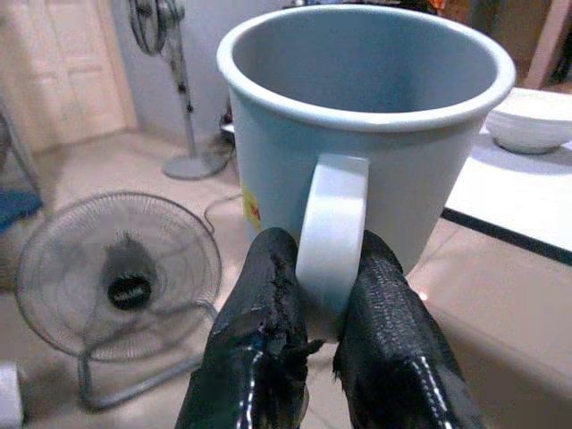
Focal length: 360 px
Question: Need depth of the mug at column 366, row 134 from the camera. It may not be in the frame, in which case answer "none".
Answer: Approx. 8.3 centimeters

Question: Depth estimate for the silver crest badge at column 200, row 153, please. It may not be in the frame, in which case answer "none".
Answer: none

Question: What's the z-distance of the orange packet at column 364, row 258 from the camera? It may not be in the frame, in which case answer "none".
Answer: none

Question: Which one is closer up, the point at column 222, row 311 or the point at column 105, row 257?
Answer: The point at column 222, row 311

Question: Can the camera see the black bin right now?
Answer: No

